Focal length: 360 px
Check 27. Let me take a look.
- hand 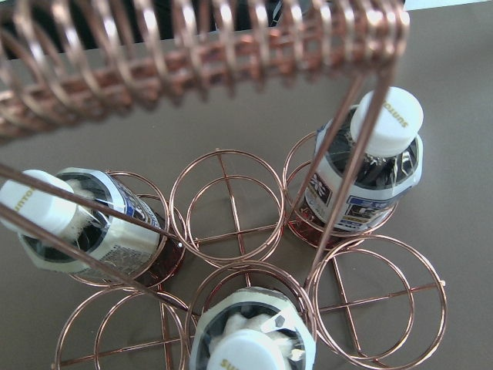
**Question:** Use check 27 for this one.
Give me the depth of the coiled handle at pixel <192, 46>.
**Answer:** 0.063 m

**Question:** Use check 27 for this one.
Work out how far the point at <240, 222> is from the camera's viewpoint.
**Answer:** 0.379 m

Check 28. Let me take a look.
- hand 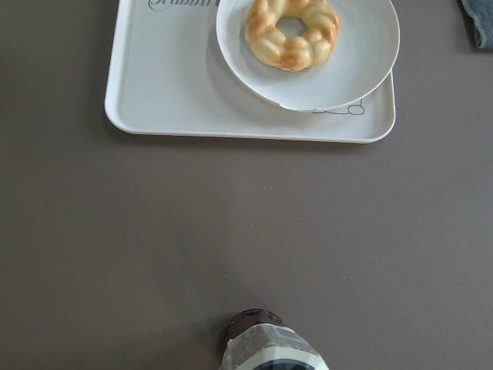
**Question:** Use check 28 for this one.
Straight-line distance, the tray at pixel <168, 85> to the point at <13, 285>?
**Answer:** 0.252 m

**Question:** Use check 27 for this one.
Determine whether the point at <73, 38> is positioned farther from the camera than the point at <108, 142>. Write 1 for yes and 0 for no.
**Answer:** 0

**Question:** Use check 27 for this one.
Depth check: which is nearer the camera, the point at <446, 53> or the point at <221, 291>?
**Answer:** the point at <221, 291>

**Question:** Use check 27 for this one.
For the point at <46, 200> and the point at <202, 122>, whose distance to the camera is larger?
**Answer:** the point at <202, 122>

